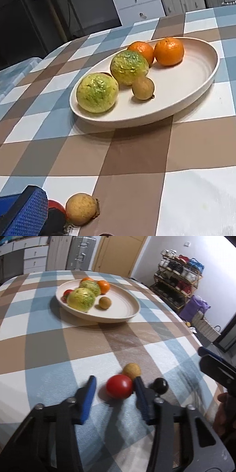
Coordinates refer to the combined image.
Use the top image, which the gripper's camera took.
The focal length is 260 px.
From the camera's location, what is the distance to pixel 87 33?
231.7 centimetres

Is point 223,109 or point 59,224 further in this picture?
point 223,109

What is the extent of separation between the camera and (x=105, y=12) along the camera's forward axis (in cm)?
226.9

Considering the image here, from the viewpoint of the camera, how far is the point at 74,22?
228.8 cm

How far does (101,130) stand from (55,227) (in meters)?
0.142

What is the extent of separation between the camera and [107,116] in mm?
311

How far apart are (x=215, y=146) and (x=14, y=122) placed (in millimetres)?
331

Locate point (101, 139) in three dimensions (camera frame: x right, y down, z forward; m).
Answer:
(-0.019, 0.024, 0.286)

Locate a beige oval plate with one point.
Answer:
[199,77]

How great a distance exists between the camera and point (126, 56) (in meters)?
0.326

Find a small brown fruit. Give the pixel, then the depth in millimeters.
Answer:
[143,88], 294 millimeters

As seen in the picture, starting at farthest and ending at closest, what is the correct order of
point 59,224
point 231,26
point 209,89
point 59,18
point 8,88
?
point 59,18 > point 8,88 > point 231,26 > point 209,89 > point 59,224

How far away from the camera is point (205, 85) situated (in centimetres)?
24.9

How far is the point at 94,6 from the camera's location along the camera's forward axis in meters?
2.273

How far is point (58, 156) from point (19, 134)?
119 millimetres

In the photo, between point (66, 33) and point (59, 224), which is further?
point (66, 33)

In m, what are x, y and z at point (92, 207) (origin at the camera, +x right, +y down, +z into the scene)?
(-0.022, 0.071, 0.195)

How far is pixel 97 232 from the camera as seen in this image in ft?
0.623

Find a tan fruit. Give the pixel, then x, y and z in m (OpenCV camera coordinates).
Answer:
(81,208), at (-0.030, 0.071, 0.191)

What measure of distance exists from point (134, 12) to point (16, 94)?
1511 millimetres
